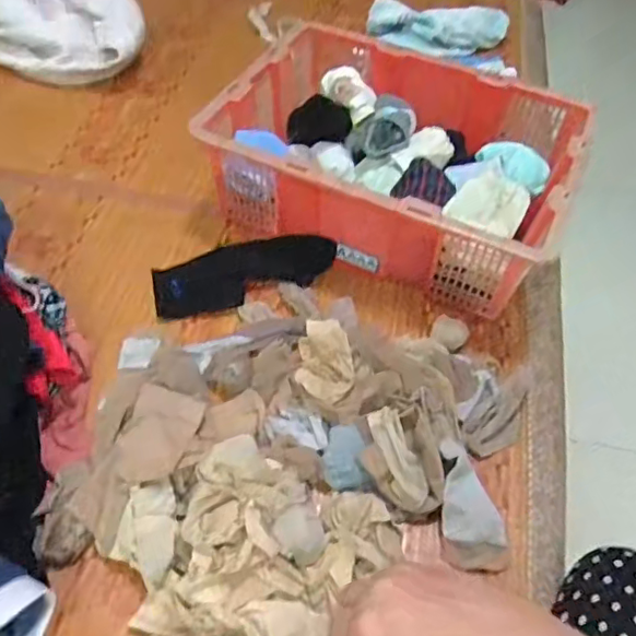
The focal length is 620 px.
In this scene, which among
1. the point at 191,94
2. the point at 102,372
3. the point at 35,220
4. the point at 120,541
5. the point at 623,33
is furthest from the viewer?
the point at 623,33

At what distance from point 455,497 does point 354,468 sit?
0.108 m

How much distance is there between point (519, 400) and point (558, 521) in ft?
0.452

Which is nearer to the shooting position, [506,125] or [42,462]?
[42,462]

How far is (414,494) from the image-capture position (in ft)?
2.068

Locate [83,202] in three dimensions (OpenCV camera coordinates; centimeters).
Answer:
(-33.9, -16.7, 89.6)

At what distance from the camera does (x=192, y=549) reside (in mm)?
573

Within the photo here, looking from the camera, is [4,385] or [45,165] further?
[45,165]

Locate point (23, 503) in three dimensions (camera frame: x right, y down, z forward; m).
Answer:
(-0.274, 0.172, 0.575)

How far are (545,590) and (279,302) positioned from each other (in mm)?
439

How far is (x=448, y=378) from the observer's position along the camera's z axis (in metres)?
0.731

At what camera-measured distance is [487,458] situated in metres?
0.686

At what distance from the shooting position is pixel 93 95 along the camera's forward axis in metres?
1.057

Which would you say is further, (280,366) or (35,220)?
(35,220)

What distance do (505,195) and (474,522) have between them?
40.2cm

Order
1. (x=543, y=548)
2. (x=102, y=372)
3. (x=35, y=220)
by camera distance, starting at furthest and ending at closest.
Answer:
(x=35, y=220)
(x=102, y=372)
(x=543, y=548)

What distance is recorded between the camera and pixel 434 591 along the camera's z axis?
370mm

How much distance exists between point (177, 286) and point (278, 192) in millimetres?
175

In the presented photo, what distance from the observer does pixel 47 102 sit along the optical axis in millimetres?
1044

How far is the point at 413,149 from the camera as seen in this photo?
2.773 feet

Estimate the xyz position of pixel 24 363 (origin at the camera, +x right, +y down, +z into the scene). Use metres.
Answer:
(-0.298, 0.046, 0.628)

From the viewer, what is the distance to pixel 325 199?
759mm

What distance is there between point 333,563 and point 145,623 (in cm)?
17.8
